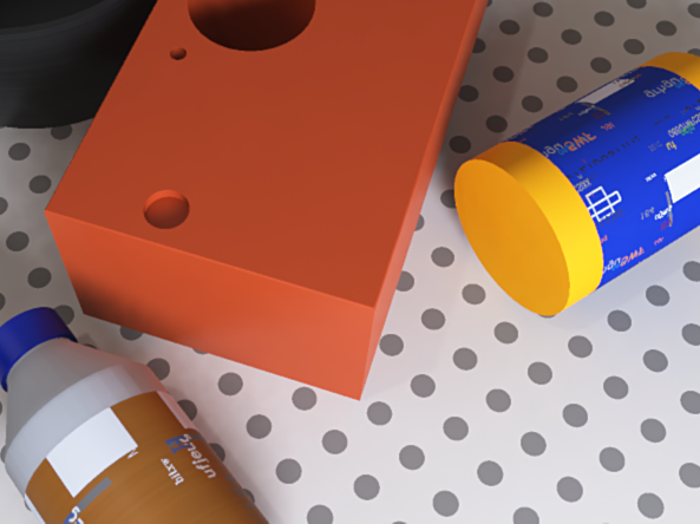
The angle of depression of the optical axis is 61 degrees.
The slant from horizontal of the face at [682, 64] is 26 degrees.
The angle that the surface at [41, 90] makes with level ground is 84 degrees.
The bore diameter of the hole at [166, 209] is 1.5 cm.
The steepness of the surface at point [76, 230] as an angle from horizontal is 90 degrees.
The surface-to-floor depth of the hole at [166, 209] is 0.4 cm.
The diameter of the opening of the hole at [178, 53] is 0.6 cm.
